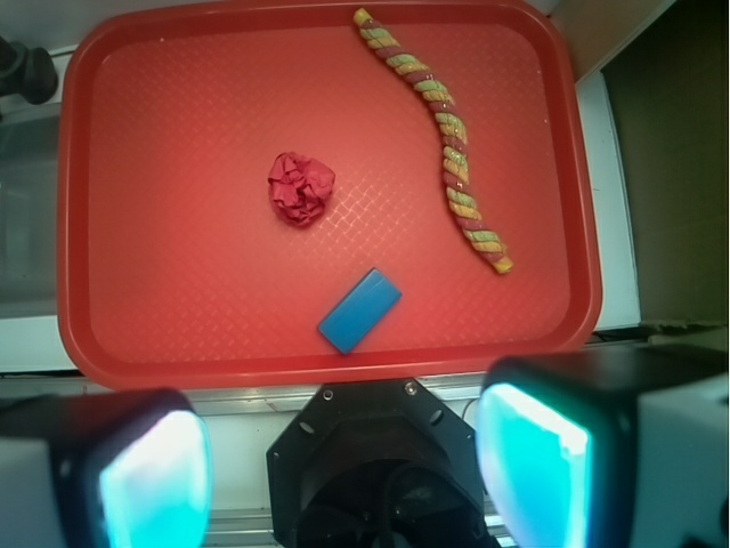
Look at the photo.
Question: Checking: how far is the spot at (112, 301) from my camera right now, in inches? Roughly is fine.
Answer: 11 inches

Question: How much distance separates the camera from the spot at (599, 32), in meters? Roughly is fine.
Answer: 0.26 meters

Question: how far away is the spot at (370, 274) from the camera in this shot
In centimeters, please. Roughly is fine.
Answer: 28 centimeters

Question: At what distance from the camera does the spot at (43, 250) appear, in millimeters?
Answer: 293 millimeters

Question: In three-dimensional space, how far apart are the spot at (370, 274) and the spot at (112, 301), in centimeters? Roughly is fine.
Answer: 20 centimeters

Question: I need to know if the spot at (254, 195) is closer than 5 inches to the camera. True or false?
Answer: False

